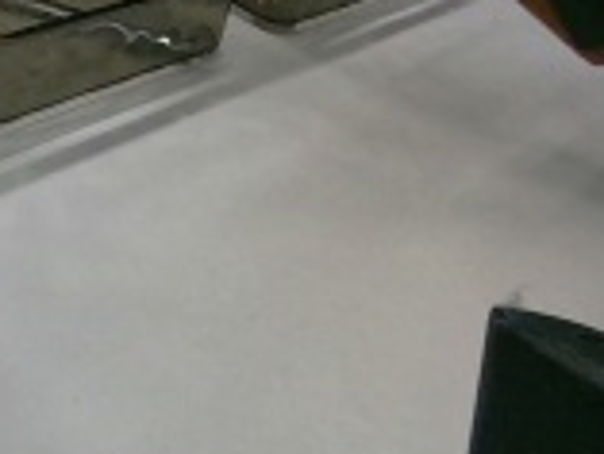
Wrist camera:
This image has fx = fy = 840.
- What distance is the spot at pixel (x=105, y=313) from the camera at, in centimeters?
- 19.9cm
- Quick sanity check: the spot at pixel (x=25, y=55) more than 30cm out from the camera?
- No
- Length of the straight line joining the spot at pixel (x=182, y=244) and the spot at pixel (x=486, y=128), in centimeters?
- 14.7cm
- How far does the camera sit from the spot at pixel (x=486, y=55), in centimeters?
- 38.5cm
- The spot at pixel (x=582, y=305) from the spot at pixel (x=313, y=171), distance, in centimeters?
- 8.7cm
